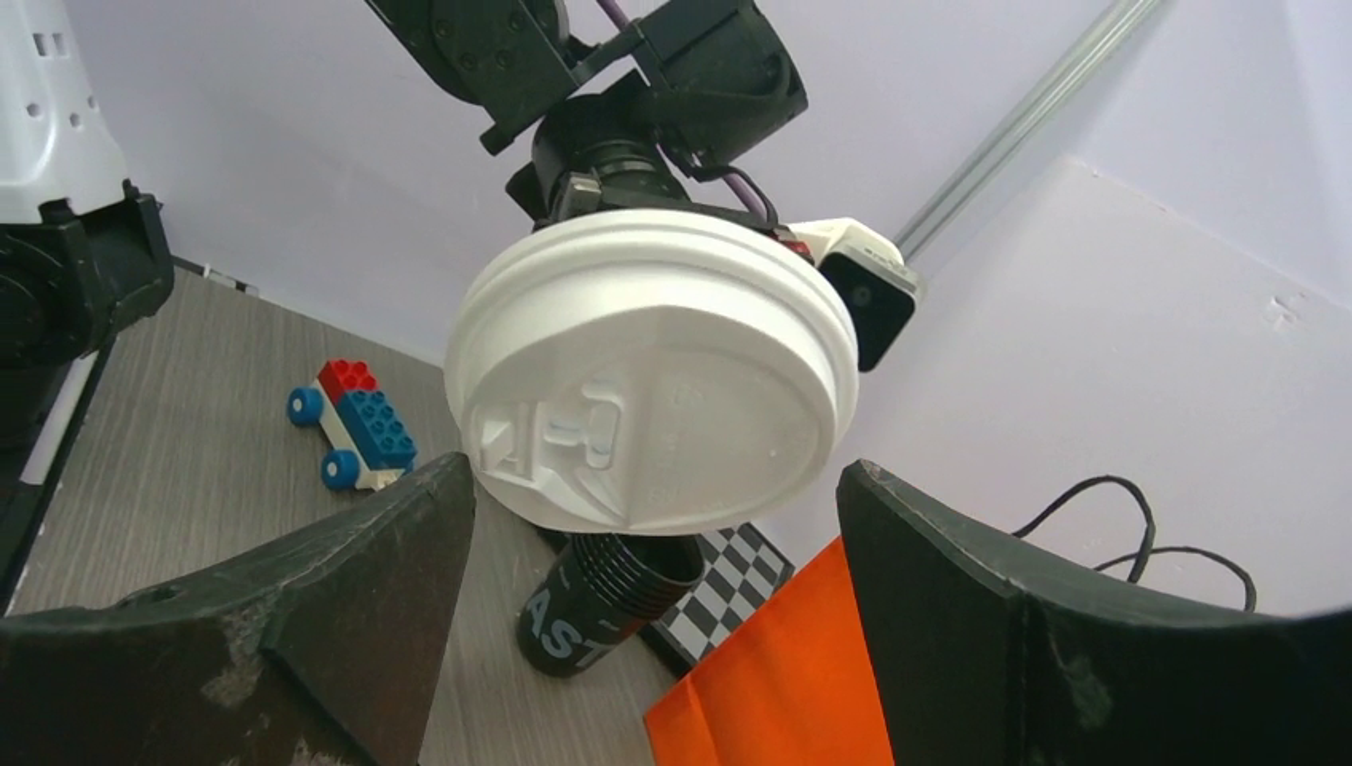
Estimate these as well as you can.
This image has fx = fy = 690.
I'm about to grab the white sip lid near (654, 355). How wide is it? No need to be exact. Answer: 8 cm
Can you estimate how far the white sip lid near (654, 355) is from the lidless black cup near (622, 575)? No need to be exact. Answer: 35 cm
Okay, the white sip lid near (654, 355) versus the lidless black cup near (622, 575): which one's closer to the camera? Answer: the white sip lid
